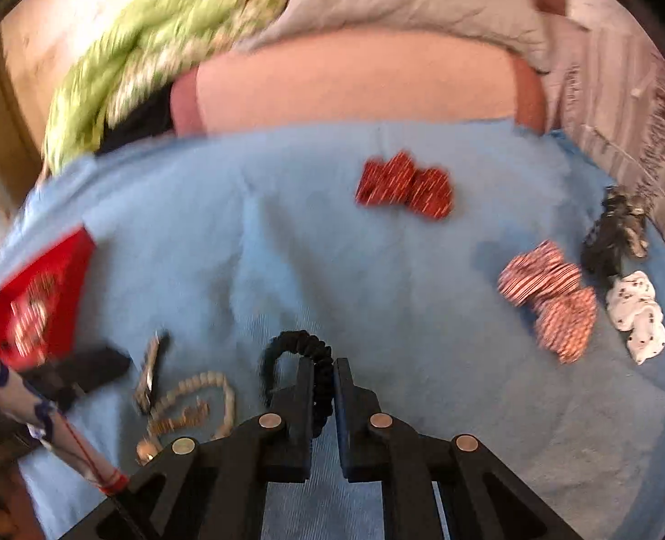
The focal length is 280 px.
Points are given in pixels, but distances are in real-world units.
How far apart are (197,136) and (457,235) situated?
1.692 ft

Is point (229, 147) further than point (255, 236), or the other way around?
point (229, 147)

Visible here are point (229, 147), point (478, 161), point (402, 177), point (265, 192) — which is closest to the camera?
point (402, 177)

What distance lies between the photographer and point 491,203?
0.26 metres

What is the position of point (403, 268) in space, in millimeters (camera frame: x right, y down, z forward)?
(54, -2, 207)

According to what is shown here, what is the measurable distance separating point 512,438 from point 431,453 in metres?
0.10

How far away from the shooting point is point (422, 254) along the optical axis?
0.706 ft

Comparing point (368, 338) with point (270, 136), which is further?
point (270, 136)

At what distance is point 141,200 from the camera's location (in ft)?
1.08

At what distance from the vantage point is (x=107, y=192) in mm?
371

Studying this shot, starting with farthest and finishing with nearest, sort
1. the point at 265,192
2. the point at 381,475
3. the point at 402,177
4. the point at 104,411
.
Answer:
the point at 265,192
the point at 402,177
the point at 104,411
the point at 381,475

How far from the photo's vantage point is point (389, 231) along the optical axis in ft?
0.77

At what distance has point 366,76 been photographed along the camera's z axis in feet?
1.35

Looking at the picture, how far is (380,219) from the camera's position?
9.71 inches

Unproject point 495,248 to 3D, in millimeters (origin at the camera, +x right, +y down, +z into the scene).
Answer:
(143, -21, 214)

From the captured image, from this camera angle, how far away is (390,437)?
0.07 m

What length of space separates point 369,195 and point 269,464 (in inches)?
8.98

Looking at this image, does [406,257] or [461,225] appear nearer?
[406,257]

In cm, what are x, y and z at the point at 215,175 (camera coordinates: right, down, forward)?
(-15.6, -13.1, 33.9)

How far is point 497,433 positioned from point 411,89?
52.3 centimetres

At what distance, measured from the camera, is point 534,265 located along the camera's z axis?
0.17 meters

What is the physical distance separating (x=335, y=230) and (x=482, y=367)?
0.16 meters

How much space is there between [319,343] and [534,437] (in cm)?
14.4
